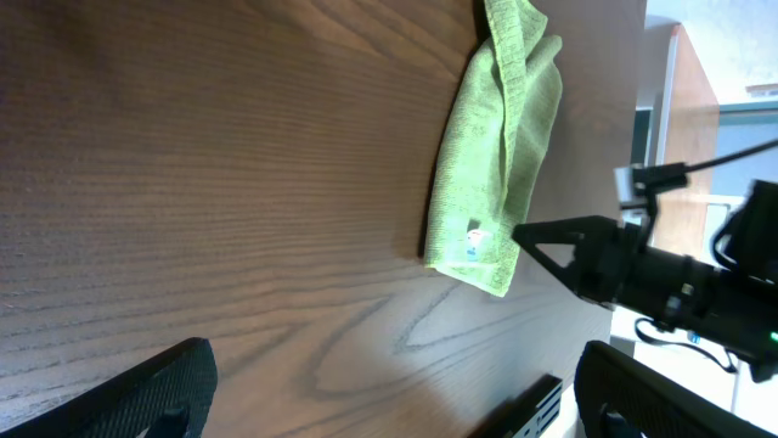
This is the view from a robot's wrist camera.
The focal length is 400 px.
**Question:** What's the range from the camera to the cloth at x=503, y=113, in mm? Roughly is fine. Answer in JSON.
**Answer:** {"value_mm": 388}

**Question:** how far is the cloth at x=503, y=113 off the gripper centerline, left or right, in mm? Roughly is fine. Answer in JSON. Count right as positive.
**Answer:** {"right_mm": 110}

